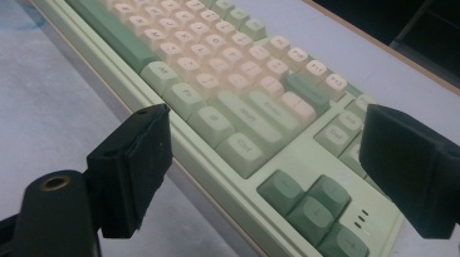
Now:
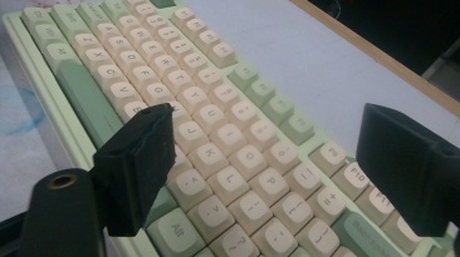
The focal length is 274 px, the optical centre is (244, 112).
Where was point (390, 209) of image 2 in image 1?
[321, 73]
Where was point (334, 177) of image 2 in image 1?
[282, 58]
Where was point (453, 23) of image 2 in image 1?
[403, 9]
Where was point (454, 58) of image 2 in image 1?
[405, 41]
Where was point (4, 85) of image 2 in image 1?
[6, 0]
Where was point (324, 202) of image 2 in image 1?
[273, 66]
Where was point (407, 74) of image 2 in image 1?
[353, 28]
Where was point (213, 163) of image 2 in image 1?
[187, 41]
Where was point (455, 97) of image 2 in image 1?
hidden
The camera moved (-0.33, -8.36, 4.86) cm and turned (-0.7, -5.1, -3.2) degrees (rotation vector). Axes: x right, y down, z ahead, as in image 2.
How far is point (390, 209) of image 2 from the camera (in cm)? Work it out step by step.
Same point in image 1: (321, 73)
Lens distortion: small
Corrected for the turn = (321, 73) rotated by (0.7, 5.1, 3.2) degrees = (350, 74)
Disparity in y = 74 − 209 = -135 px
Pixels from centre = 74 − 112 = -38 px
Depth = (focal length × move down − pixels from centre × move ahead) ÷ disparity = (274 × (-8.36) − (-38) × 4.86) ÷ (-135) = (-2290.64 − (-184.68)) ÷ (-135) = -2105.96 ÷ (-135) = 15.6 cm
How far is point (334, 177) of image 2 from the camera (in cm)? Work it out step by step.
Same point in image 1: (282, 58)
Lens distortion: small
Corrected for the turn = (282, 58) rotated by (0.7, 5.1, 3.2) degrees = (310, 57)
Disparity in y = 57 − 177 = -120 px
Pixels from centre = 57 − 112 = -55 px
Depth = (focal length × move down − pixels from centre × move ahead) ÷ disparity = (274 × (-8.36) − (-55) × 4.86) ÷ (-120) = (-2290.64 − (-267.3)) ÷ (-120) = -2023.34 ÷ (-120) = 16.9 cm
